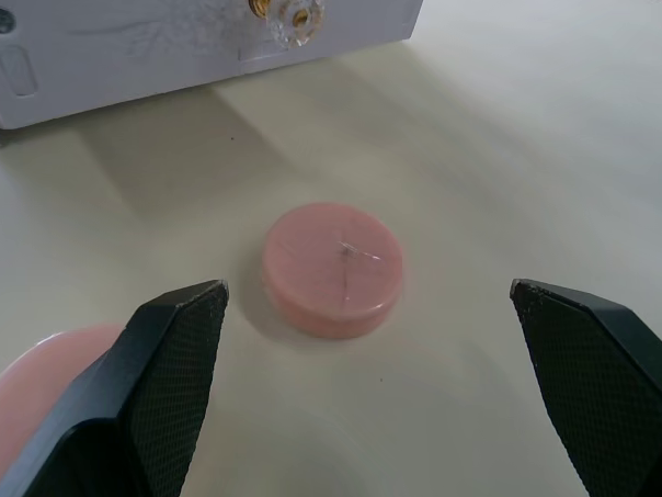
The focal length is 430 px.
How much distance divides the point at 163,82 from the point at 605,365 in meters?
0.214

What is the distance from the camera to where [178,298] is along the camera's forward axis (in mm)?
81

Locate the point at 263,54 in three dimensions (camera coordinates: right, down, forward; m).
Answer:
(-0.038, -0.110, 0.242)

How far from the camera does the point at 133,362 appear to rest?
63 millimetres

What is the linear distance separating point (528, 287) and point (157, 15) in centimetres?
18.4

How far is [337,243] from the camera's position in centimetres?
16.7

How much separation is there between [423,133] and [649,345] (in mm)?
203

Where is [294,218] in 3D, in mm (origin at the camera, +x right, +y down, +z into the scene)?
(-15, -12, 170)

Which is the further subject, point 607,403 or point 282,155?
point 282,155

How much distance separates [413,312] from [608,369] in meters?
0.101

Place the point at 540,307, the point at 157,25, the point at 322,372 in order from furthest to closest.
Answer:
1. the point at 157,25
2. the point at 322,372
3. the point at 540,307

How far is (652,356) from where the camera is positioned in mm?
64

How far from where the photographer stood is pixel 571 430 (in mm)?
78

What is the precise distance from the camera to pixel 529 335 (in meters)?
0.095

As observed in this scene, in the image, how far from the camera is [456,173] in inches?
9.12

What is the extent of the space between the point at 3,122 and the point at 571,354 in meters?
0.212

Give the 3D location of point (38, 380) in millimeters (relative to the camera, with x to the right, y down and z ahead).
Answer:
(-77, 34, 111)

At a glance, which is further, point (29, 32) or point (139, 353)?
point (29, 32)

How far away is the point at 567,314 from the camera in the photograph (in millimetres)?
80

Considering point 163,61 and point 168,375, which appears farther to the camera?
point 163,61

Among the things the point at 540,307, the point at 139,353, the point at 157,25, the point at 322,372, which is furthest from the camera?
the point at 157,25

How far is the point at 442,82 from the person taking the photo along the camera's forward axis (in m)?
0.293

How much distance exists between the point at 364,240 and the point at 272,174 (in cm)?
6.4
